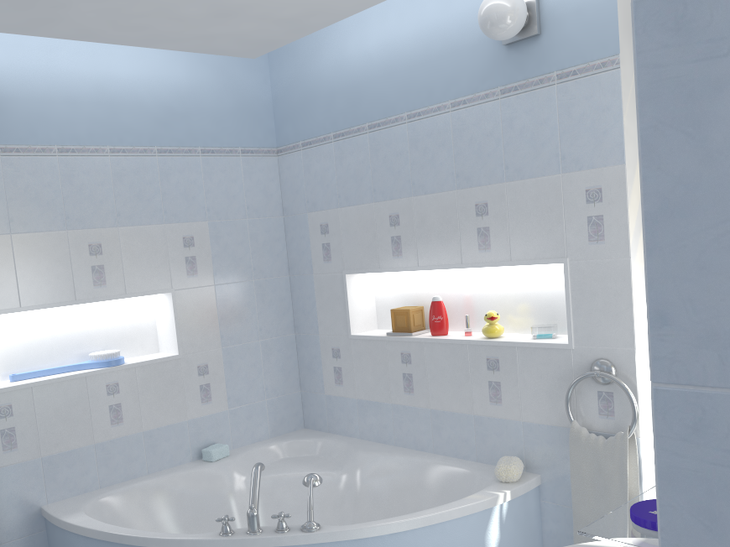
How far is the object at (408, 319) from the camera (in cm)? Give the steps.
Edge pixels: (387, 333), (426, 333)
Physical size: about 19.3 cm
Apparent size = 426 - 387 = 39 px
Focal length: about 740 px
Depth = focal length * physical size / apparent size = 740 * 19.3 / 39 = 366.2 cm
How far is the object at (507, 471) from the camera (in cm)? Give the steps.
Edge pixels: (494, 469), (523, 469)
Physical size: about 12.1 cm
Apparent size = 523 - 494 = 29 px
Depth = focal length * physical size / apparent size = 740 * 12.1 / 29 = 308.8 cm
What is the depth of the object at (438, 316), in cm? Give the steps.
Edge pixels: (437, 296), (439, 335)
Physical size: about 18.7 cm
Apparent size = sqrt((439 - 437)^2 + (335 - 296)^2) = 39 px
Depth = focal length * physical size / apparent size = 740 * 18.7 / 39 = 354.8 cm
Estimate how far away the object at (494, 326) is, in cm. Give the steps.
Edge pixels: (493, 310), (493, 338)
Physical size: about 12.4 cm
Apparent size = 338 - 310 = 28 px
Depth = focal length * physical size / apparent size = 740 * 12.4 / 28 = 327.7 cm
